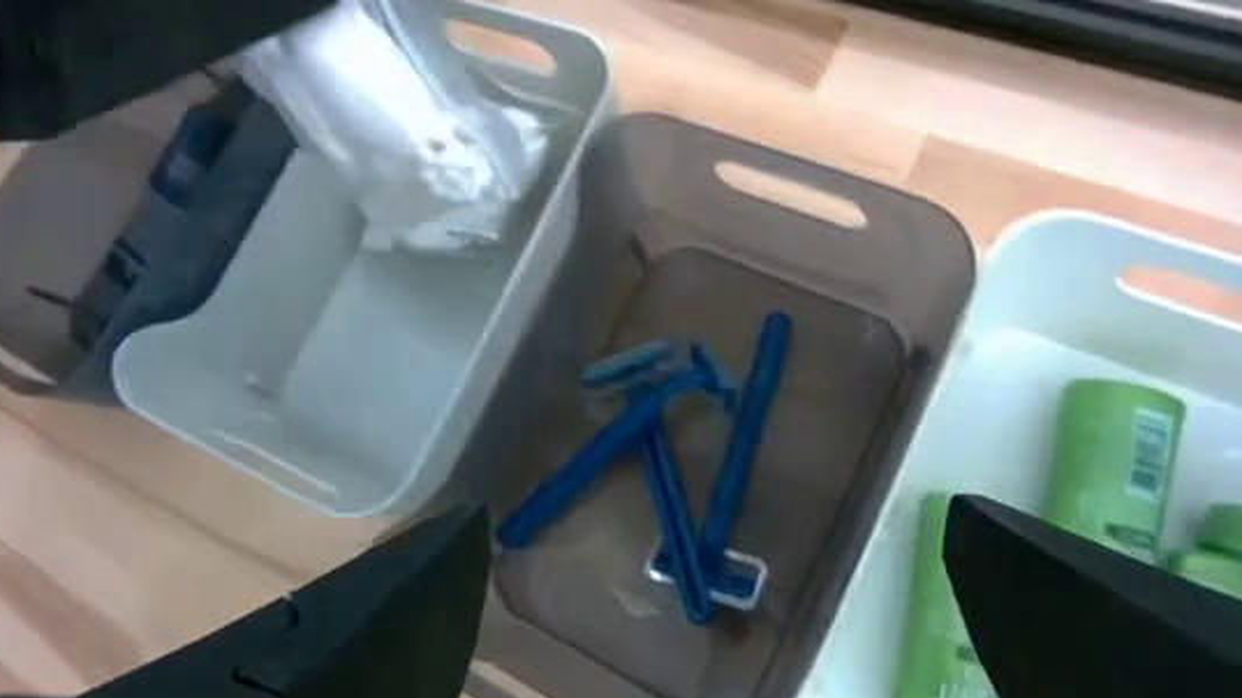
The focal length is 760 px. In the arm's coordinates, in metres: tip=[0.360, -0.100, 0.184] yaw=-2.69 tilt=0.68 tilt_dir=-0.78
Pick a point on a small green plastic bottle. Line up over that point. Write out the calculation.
Small green plastic bottle: pixel (1231, 565)
Going straight down, the gripper lands at: (821, 591)
Error right in the image ~ 0.130 m
Error up in the image ~ 0.007 m
Image right, in the arm's axes = (cos(yaw), sin(yaw)) = (cos(-2.69), sin(-2.69)) = (-0.900, -0.436)
Image up, in the arm's axes = (-sin(yaw), cos(yaw)) = (0.436, -0.900)
Move = error right * image right + error up * image up = 0.130 * (-0.900, -0.436) + 0.007 * (0.436, -0.900) = (-0.114, -0.063) m
Goal = tip + move = (0.360, -0.100) + (-0.114, -0.063) = (0.246, -0.163) m
Distance to move = sqrt((-0.114)**2 + (-0.063)**2) = 0.130 m
Lined up before the move (within 0.02 m)? 0.130 >= 0.02, so no
